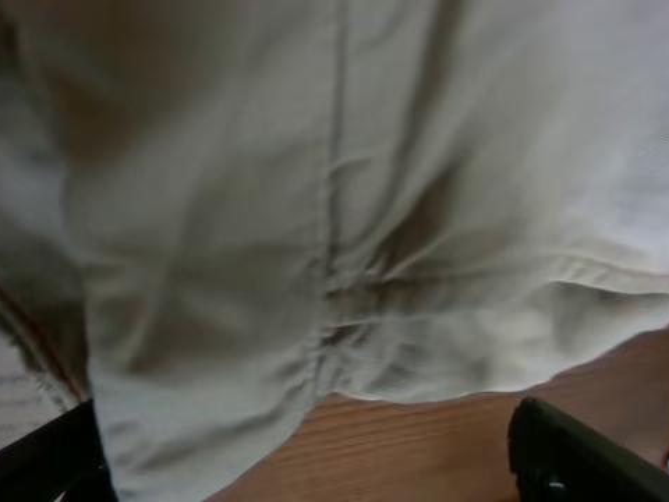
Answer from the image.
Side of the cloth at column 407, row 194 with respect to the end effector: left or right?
Right.
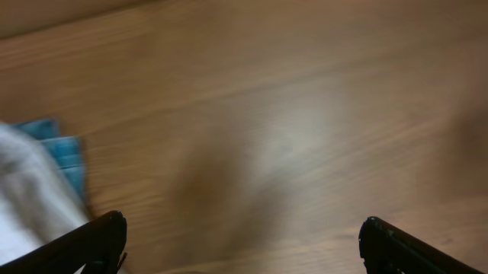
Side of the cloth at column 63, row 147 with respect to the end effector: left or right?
Left.
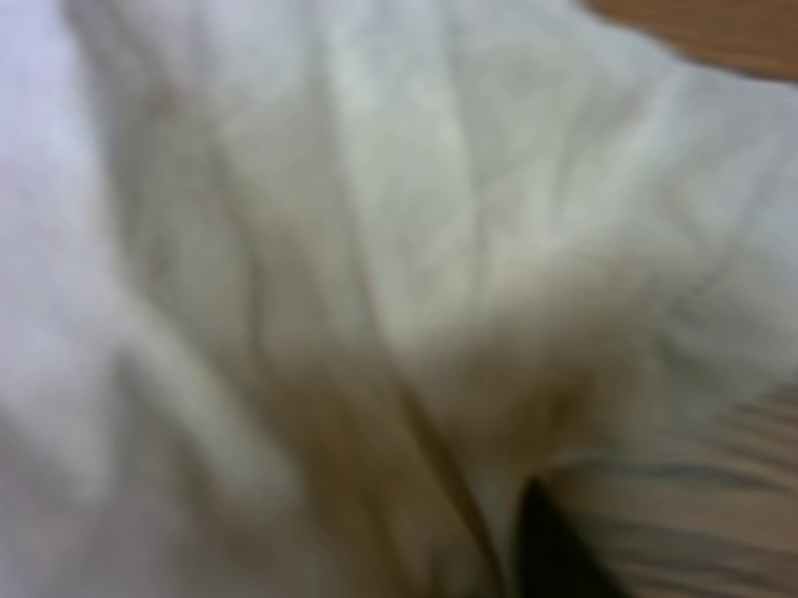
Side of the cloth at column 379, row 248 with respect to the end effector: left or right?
Left.
